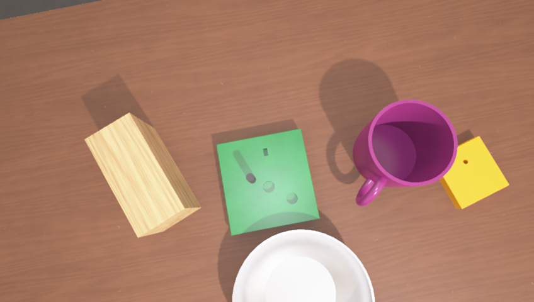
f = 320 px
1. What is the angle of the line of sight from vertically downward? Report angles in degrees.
Approximately 9°.
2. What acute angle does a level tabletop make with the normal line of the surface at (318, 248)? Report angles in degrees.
Approximately 56°.
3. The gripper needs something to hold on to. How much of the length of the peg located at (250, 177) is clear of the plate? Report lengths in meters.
Approximately 0.04 m.
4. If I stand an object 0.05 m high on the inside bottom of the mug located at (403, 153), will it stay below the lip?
Yes.
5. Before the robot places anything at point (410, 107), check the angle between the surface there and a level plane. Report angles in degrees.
Approximately 90°.
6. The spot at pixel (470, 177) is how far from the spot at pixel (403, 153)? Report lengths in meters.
Approximately 0.08 m.
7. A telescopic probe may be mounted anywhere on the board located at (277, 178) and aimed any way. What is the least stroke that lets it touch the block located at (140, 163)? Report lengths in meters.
Approximately 0.04 m.
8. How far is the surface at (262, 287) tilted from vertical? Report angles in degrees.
Approximately 64°.
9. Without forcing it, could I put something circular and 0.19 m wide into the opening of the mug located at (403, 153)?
No.
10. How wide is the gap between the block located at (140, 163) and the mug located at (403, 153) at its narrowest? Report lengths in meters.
Approximately 0.19 m.
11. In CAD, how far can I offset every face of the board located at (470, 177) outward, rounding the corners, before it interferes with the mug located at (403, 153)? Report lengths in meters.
Approximately 0.01 m.
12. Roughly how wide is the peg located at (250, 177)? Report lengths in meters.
Approximately 0.01 m.
